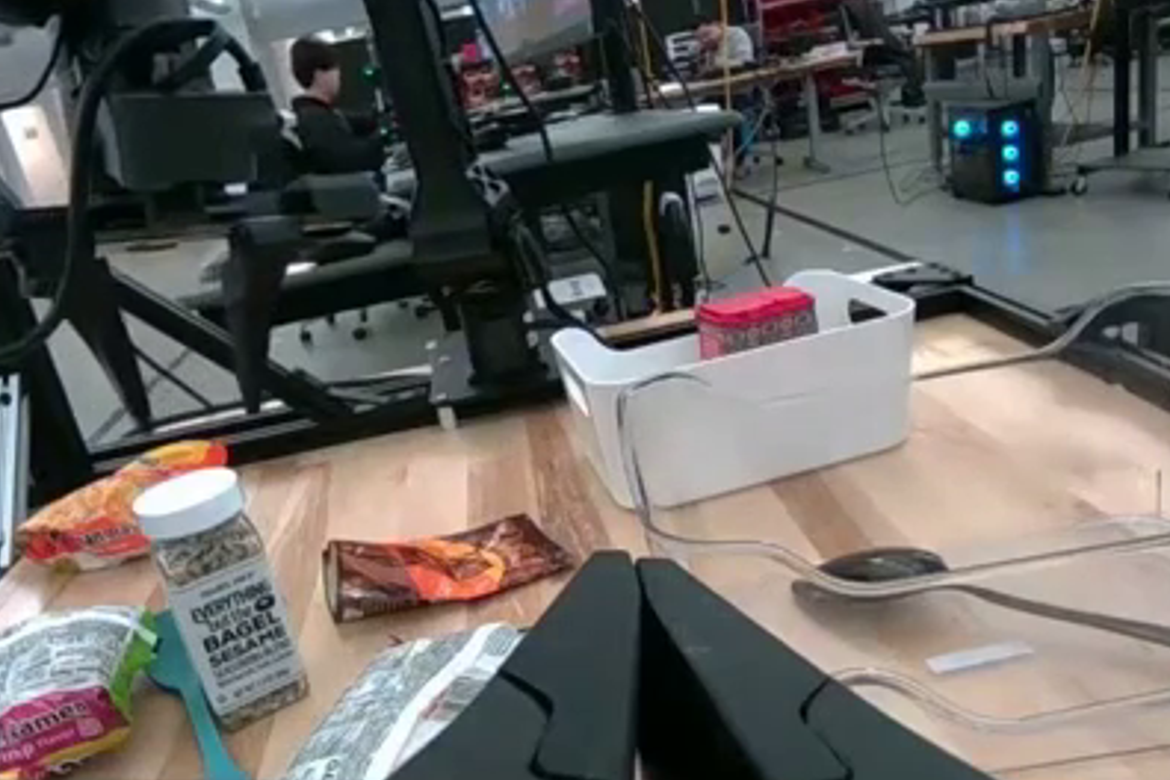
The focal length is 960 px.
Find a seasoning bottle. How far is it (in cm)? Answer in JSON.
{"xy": [196, 521], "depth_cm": 39.8}
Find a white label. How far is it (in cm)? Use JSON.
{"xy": [228, 607], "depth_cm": 41.8}
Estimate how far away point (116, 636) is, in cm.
44.6
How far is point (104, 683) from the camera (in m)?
0.41
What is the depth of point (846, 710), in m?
0.07
